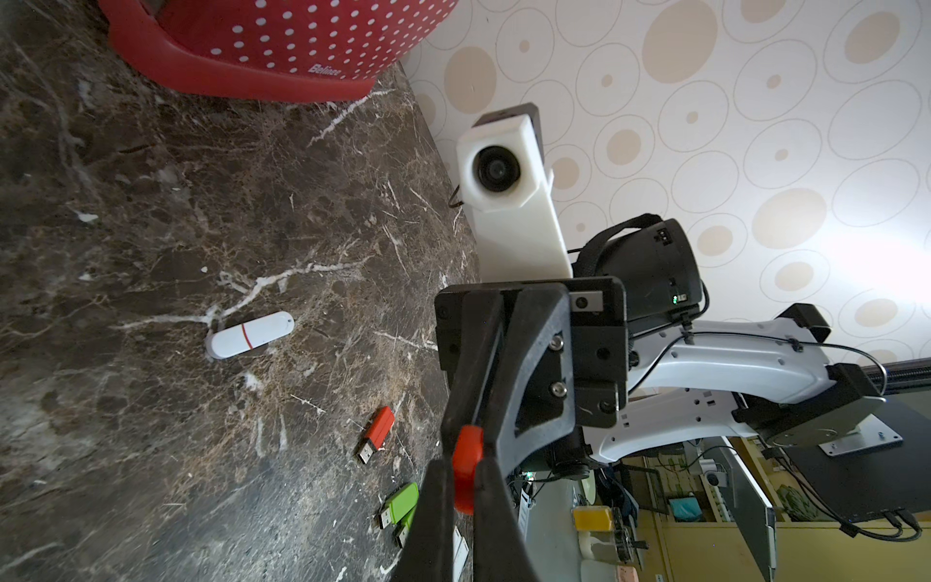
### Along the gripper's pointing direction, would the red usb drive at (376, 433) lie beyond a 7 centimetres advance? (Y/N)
Y.

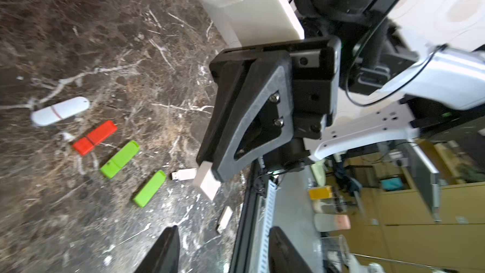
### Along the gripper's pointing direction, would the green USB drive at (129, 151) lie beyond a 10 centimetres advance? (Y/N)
Y.

